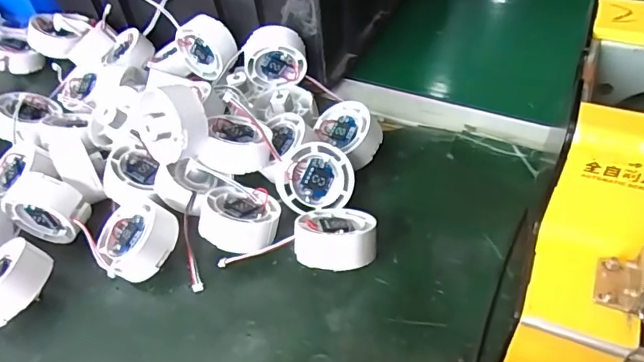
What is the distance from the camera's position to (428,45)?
0.827 m

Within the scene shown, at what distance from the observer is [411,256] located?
0.347 metres

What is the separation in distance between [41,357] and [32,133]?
0.202 m

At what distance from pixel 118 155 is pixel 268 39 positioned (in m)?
0.158

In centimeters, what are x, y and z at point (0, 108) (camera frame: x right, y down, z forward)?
(-28.1, -6.3, 44.4)

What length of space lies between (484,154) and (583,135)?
7.81 inches

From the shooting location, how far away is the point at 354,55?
513 millimetres

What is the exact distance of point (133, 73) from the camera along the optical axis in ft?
1.553

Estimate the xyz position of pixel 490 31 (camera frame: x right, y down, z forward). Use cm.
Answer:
(27.6, -24.6, 83.4)

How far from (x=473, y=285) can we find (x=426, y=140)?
138mm

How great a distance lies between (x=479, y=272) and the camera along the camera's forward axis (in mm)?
344

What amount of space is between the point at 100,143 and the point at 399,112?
25.7cm

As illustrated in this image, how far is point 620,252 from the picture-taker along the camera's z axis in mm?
245

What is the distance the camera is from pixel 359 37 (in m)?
0.530

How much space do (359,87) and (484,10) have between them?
439 mm

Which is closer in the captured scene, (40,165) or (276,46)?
(40,165)

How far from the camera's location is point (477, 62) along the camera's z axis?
85.9 centimetres

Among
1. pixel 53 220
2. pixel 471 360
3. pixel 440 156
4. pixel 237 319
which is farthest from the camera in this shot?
pixel 440 156

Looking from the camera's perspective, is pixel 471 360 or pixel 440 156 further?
pixel 440 156

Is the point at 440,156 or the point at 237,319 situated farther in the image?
the point at 440,156

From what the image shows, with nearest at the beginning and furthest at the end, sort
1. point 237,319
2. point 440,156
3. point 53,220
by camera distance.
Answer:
point 237,319 < point 53,220 < point 440,156

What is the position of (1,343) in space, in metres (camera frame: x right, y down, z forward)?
(-0.207, 0.105, 0.328)

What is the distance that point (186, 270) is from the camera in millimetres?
359
